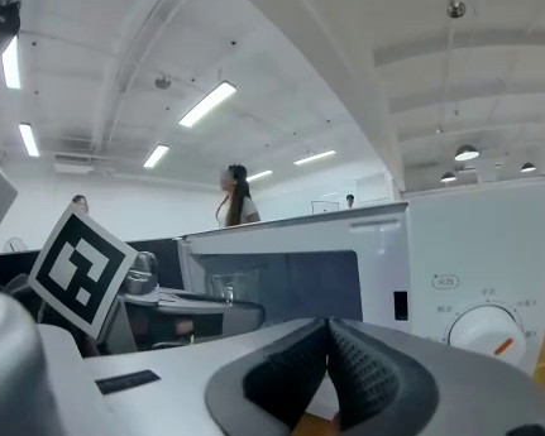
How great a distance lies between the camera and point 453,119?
3607 millimetres

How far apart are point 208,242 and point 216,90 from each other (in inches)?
112.77

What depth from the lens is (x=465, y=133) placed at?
391.7 cm

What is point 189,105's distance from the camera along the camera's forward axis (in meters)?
4.009

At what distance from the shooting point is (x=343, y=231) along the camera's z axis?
0.507ft

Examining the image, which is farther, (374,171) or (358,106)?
(374,171)

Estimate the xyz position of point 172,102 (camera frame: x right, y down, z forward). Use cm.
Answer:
(-230.1, -245.9, 384.7)

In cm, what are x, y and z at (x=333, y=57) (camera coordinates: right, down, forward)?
(37.0, -118.8, 111.5)

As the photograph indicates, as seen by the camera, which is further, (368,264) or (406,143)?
(406,143)

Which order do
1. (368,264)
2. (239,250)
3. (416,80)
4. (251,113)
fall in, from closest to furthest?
(368,264), (239,250), (416,80), (251,113)

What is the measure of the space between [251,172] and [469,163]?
28.858ft

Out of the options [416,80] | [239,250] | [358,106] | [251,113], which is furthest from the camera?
[251,113]

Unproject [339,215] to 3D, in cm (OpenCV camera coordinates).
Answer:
(5.7, -0.2, 15.6)

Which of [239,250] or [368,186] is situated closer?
[239,250]

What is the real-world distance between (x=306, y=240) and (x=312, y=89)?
446.7cm

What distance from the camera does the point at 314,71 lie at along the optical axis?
10.115 ft

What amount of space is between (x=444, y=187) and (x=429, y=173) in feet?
2.773

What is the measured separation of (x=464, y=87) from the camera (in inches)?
96.21

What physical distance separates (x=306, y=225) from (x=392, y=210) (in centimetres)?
8.0

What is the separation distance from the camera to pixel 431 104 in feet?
10.871

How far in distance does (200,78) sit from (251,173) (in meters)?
4.873

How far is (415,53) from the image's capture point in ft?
7.032

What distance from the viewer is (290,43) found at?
2.485m
